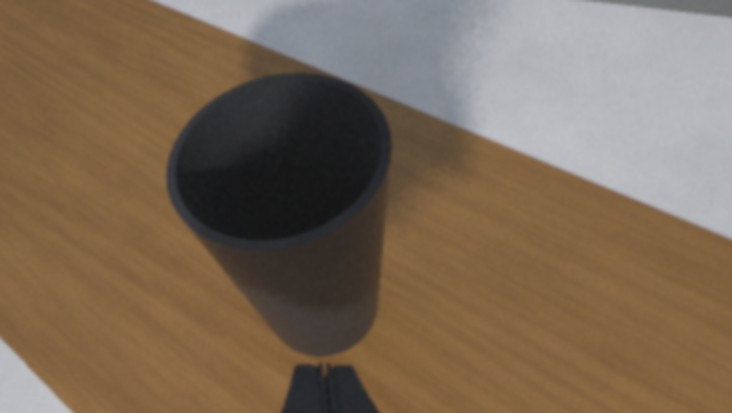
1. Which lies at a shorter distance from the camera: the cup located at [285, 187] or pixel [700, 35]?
cup located at [285, 187]
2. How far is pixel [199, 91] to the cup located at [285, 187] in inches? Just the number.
5.9
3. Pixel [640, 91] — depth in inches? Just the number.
12.7
